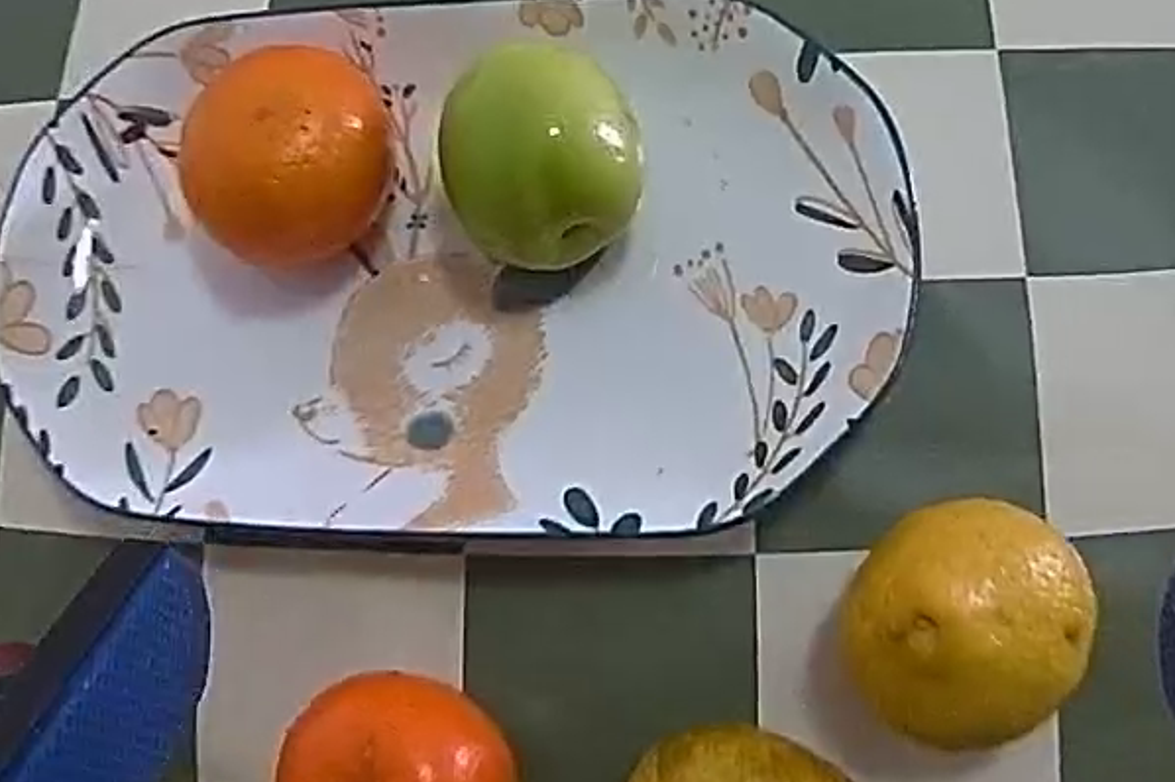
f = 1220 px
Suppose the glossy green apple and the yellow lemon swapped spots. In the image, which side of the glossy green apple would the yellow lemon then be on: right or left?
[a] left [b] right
a
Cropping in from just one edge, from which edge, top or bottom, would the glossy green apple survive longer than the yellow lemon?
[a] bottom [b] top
a
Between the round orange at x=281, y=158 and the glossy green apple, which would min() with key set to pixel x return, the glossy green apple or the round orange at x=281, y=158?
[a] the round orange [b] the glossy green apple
a
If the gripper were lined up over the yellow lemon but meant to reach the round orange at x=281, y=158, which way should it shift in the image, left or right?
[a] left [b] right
a
